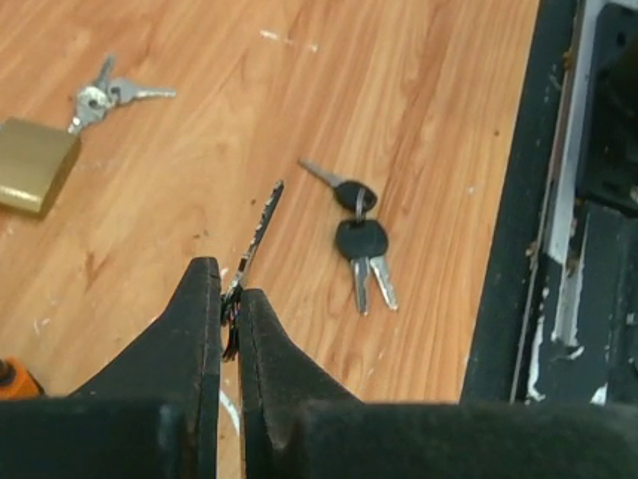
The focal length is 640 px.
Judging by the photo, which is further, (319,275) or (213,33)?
(213,33)

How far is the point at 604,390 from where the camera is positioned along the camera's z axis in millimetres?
358

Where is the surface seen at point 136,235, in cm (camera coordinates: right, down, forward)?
(-10.2, -0.2, 34.9)

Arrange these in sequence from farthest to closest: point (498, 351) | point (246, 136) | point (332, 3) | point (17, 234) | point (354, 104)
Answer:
point (332, 3) → point (354, 104) → point (246, 136) → point (498, 351) → point (17, 234)

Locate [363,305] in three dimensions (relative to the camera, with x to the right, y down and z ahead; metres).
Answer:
(0.023, 0.035, 0.353)

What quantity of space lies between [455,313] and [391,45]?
0.207m

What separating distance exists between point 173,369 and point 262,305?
0.037 m

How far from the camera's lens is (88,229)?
1.133 feet

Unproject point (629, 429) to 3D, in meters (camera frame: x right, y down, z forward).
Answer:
(0.016, 0.010, 0.037)

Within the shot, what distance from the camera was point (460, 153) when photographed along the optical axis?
42.4cm

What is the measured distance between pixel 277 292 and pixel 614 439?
316mm

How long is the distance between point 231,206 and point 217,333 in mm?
267

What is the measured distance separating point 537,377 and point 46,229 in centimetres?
27.5

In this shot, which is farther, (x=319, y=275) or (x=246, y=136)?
(x=246, y=136)

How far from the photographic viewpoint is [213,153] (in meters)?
0.387

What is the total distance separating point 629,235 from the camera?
416 mm

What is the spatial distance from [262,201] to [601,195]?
0.693 feet

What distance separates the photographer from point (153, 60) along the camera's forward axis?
417 mm

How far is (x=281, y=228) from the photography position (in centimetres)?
37.0

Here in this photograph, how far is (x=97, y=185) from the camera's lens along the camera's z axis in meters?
0.360

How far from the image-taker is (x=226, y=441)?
3.46 inches

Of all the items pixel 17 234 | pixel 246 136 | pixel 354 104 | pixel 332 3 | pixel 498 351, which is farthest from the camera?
pixel 332 3
